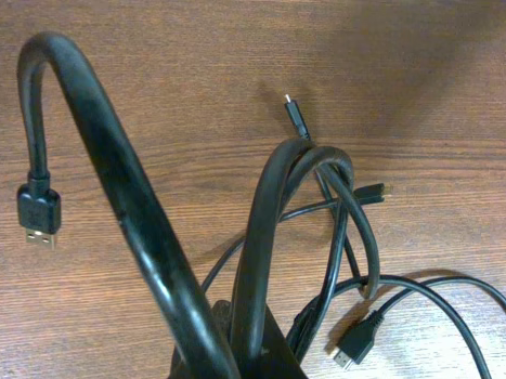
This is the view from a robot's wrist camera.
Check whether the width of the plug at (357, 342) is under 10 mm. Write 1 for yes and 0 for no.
0
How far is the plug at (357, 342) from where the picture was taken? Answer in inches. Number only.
11.0
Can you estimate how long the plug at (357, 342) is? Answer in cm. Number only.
5.2
